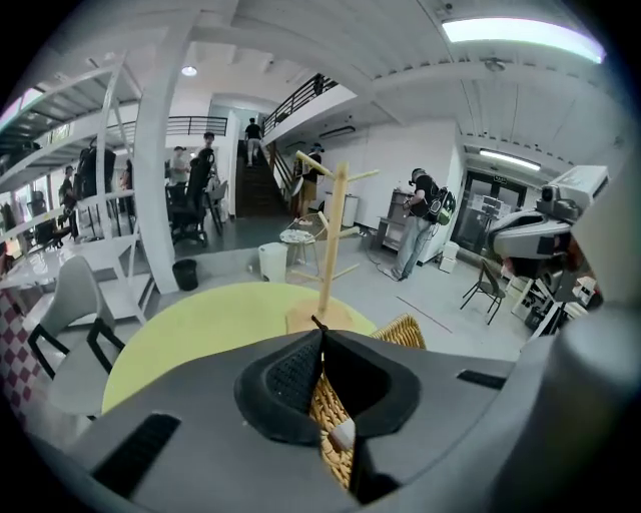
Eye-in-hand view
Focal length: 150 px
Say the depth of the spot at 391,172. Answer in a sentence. Relative to the camera, the spot at 391,172 sits at a depth of 2.76 metres.
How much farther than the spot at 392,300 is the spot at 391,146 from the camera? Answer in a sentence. Subtracting the depth of the spot at 392,300 from that of the spot at 391,146 gives 0.97 metres.
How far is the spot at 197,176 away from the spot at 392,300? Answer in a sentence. Going straight from the spot at 197,176 to the spot at 392,300 covers 2.61 metres.
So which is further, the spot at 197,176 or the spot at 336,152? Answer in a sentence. Measured from the camera, the farther of the spot at 197,176 and the spot at 336,152 is the spot at 336,152.
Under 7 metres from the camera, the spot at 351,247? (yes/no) Yes.
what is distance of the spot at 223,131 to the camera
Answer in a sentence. Measured from the camera, the spot at 223,131 is 4.36 metres away.
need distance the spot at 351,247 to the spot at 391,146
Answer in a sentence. Between the spot at 351,247 and the spot at 391,146, the distance is 2.34 metres.
